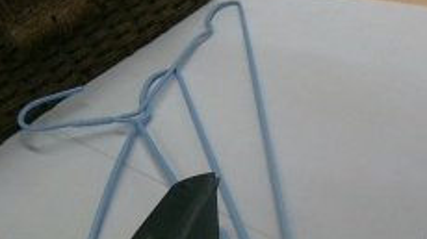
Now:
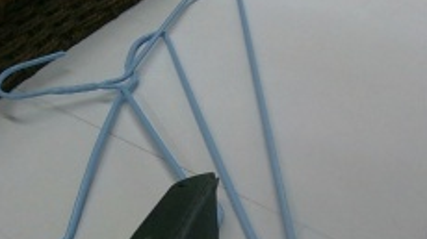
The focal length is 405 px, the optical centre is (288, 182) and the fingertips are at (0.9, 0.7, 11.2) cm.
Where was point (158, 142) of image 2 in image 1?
[169, 173]
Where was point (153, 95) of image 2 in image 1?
[165, 128]
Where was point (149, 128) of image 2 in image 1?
[161, 160]
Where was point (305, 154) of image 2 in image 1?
[307, 186]
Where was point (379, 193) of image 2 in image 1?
[378, 223]
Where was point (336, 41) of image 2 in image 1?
[337, 80]
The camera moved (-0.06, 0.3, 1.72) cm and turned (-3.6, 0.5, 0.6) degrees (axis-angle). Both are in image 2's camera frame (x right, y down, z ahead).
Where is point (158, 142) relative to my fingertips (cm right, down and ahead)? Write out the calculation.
In image 1: (169, 173)
Lens distortion: small
Corrected for the turn = (169, 173) rotated by (3.6, -0.5, -0.6) degrees = (165, 149)
Parallax in x = 165 - 158 = 7 px, too small to triangulate
Depth by eye ≈ 26.8 cm
Right of the camera = (x - centre x) * depth / focal length = (158 - 288) * 26.8 / 405 = -8.6 cm
Down from the camera = (y - centre y) * depth / focal length = (142 - 182) * 26.8 / 405 = -2.6 cm
From the fingertips = (right, down, depth) - fingertips = (-8.6, -2.6, 26.8) - (0.9, 0.7, 11.2) = (-9.5, -3.3, 15.6) cm
Would the fingertips close on that exact spot? no
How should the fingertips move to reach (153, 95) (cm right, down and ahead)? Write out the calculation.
In image 1: (165, 128)
Lens distortion: small
Corrected for the turn = (165, 128) rotated by (3.6, -0.5, -0.6) degrees = (159, 103)
Parallax in y = 103 - 95 = 8 px, too small to triangulate
Depth by eye ≈ 30.4 cm
Right of the camera = (x - centre x) * depth / focal length = (153 - 288) * 30.4 / 405 = -10.1 cm
Down from the camera = (y - centre y) * depth / focal length = (95 - 182) * 30.4 / 405 = -6.5 cm
From the fingertips = (right, down, depth) - fingertips = (-10.1, -6.5, 30.4) - (0.9, 0.7, 11.2) = (-11.0, -7.2, 19.2) cm
Would the fingertips close on that exact spot? no
